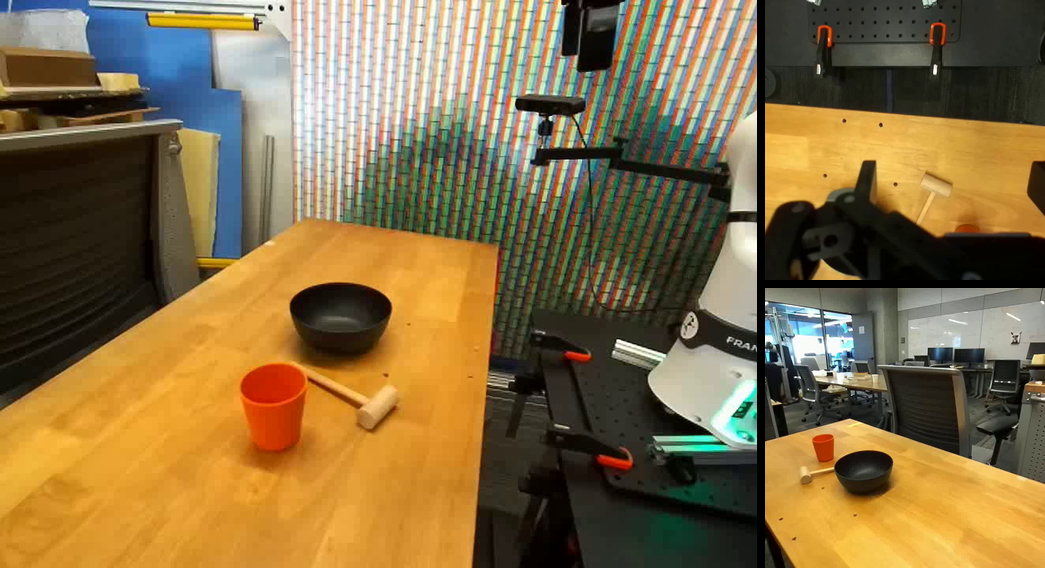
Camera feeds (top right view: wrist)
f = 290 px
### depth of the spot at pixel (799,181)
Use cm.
roughly 65.2 centimetres

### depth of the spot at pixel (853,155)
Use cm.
roughly 61.9 centimetres

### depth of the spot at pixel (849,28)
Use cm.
roughly 57.5 centimetres

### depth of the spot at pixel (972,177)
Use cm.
roughly 58.8 centimetres

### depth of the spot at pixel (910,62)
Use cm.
roughly 57.1 centimetres

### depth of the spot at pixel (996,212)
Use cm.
roughly 59.3 centimetres

